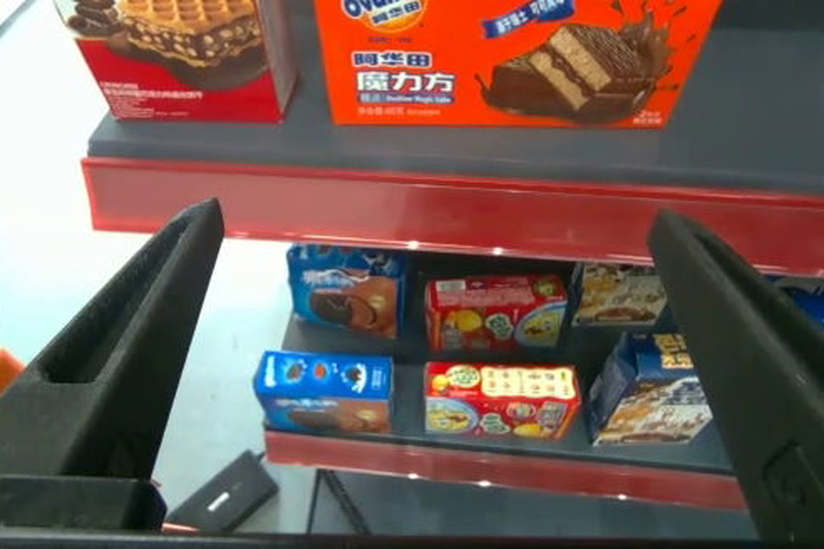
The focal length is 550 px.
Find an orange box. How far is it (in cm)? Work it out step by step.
Position in the image: (526, 30)
Endpoints: (320, 37), (705, 37)
Size in pixels = 705 − 320 = 385 px
True size ≈ 15.7 cm
Distance = focal length × true size ÷ size in pixels = 550 × 15.7 ÷ 385 = 22.4 cm
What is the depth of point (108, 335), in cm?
9.0
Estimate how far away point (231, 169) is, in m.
0.25
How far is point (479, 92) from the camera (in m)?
0.25
